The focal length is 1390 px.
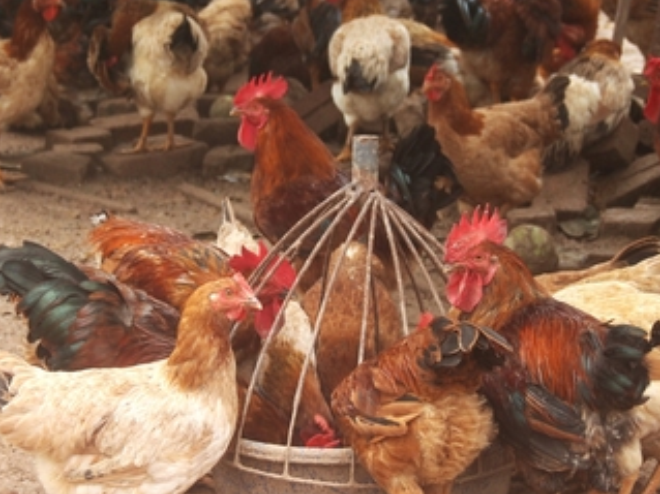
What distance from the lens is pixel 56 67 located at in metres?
9.84

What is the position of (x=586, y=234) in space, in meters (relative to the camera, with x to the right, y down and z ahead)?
(1.48, -0.07, 7.93)

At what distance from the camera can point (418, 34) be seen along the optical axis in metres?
9.02

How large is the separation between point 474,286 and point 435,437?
566 mm

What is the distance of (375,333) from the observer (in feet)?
17.3

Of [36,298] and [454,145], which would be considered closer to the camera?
[36,298]

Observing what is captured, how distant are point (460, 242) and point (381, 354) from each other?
48cm

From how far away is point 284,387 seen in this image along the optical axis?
5280mm

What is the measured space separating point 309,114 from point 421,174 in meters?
2.58

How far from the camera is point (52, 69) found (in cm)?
888

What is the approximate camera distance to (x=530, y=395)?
4.62 meters

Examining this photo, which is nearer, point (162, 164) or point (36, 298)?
point (36, 298)

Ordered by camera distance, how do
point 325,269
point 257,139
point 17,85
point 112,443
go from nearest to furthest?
point 112,443, point 325,269, point 257,139, point 17,85

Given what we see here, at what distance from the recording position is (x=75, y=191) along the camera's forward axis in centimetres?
851

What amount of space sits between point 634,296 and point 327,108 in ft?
13.8

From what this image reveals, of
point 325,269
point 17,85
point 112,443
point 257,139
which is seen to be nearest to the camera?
point 112,443

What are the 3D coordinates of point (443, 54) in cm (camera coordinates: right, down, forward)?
(73, -123, 884)

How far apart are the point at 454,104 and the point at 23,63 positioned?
2.70 metres

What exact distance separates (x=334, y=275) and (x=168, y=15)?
3.86 m

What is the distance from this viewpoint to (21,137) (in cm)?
945

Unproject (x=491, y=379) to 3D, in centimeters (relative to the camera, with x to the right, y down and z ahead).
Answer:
(55, 45, 467)

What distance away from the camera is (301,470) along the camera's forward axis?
188 inches

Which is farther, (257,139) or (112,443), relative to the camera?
(257,139)
